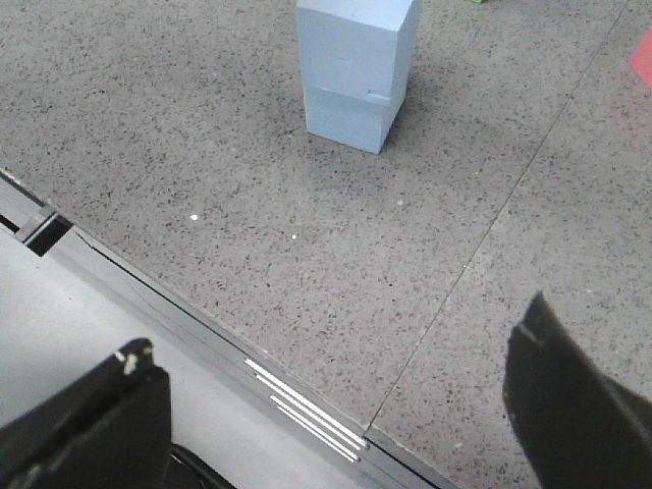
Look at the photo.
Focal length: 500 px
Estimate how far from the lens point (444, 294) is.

32.7 centimeters.

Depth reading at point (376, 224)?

35.2 centimeters.

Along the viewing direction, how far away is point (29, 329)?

110.4 centimeters.

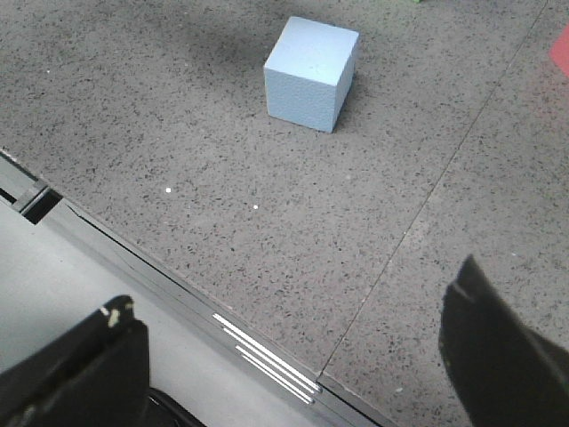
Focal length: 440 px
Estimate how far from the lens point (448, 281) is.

31.8 centimeters.

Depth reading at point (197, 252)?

33.1 centimeters.

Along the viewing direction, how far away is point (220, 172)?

36.4 centimeters.

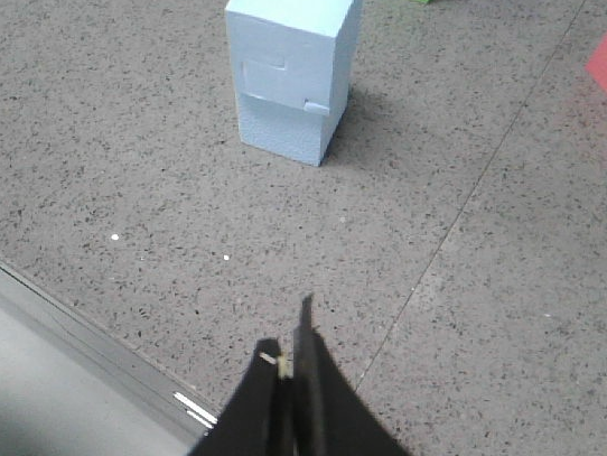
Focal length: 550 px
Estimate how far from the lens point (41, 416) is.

100.9 centimeters.

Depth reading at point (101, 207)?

36.1 centimeters.

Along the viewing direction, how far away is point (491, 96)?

42.1 centimeters.

